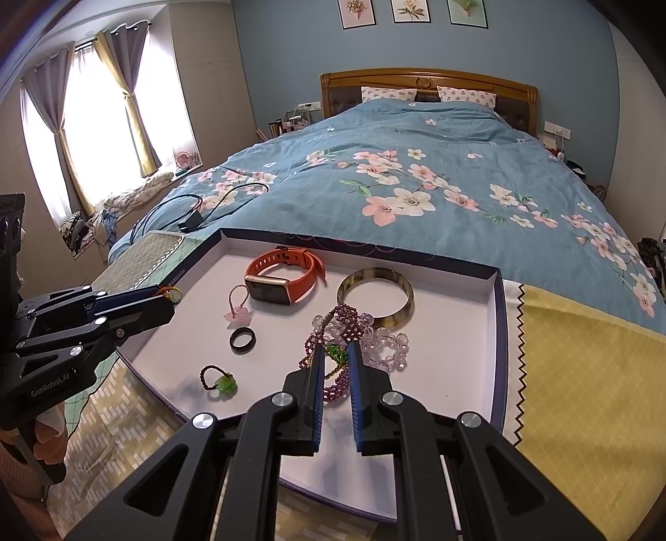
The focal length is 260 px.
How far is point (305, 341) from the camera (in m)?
0.19
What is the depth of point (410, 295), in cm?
19.7
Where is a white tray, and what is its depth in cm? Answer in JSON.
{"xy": [456, 357], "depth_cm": 16.1}
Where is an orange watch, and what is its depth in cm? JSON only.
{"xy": [274, 290], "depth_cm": 20.7}
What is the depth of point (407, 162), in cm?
63.9
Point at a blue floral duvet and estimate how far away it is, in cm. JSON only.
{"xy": [442, 179], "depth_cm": 59.3}
